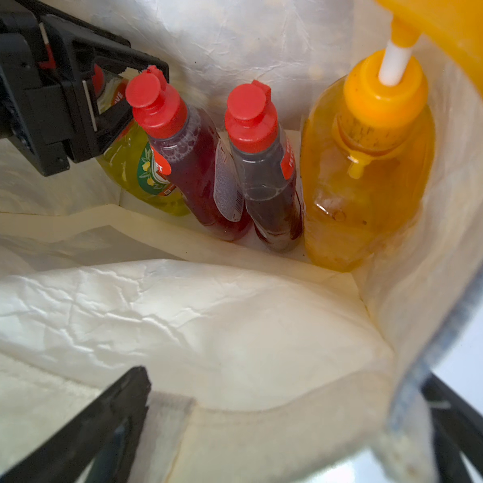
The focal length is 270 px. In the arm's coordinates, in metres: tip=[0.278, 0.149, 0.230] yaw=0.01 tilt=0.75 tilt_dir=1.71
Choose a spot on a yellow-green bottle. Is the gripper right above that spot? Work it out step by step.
Yellow-green bottle: pixel (142, 171)
Where the gripper would land: (301, 337)
Error right in the image ~ -0.146 m
Error up in the image ~ 0.143 m
Image right, in the arm's axes = (cos(yaw), sin(yaw)) = (cos(0.01), sin(0.01)) = (1.000, 0.010)
Image up, in the arm's axes = (-sin(yaw), cos(yaw)) = (-0.010, 1.000)
Move = error right * image right + error up * image up = -0.146 * (1.000, 0.010) + 0.143 * (-0.010, 1.000) = (-0.147, 0.142) m
New position = tip + move = (0.278, 0.149) + (-0.147, 0.142) = (0.131, 0.291) m
Distance to move = sqrt((-0.147)**2 + 0.142**2) = 0.204 m
Lined up (within 0.02 m)? 0.204 >= 0.02, so no
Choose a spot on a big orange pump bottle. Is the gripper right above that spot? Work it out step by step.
Big orange pump bottle: pixel (363, 175)
Where the gripper would land: (301, 337)
Error right in the image ~ 0.040 m
Error up in the image ~ 0.089 m
Image right, in the arm's axes = (cos(yaw), sin(yaw)) = (cos(0.01), sin(0.01)) = (1.000, 0.010)
Image up, in the arm's axes = (-sin(yaw), cos(yaw)) = (-0.010, 1.000)
Move = error right * image right + error up * image up = 0.040 * (1.000, 0.010) + 0.089 * (-0.010, 1.000) = (0.039, 0.089) m
New position = tip + move = (0.278, 0.149) + (0.039, 0.089) = (0.317, 0.238) m
Distance to move = sqrt(0.039**2 + 0.089**2) = 0.097 m
Lined up (within 0.02 m)? 0.097 >= 0.02, so no
